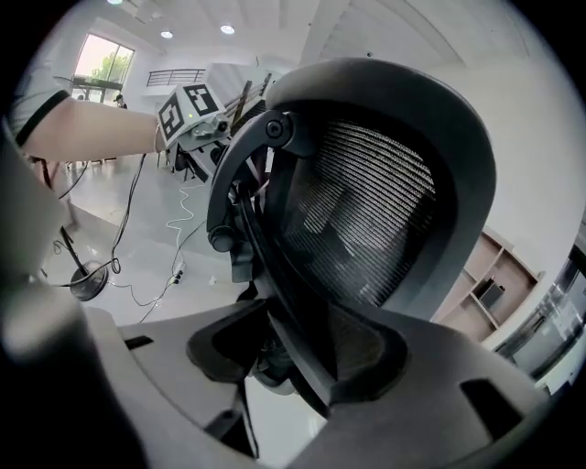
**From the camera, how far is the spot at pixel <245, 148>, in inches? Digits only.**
7.1

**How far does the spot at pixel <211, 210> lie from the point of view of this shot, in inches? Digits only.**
7.7

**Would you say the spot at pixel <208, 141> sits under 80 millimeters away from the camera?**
no

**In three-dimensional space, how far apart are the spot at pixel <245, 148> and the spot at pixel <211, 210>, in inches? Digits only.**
4.2

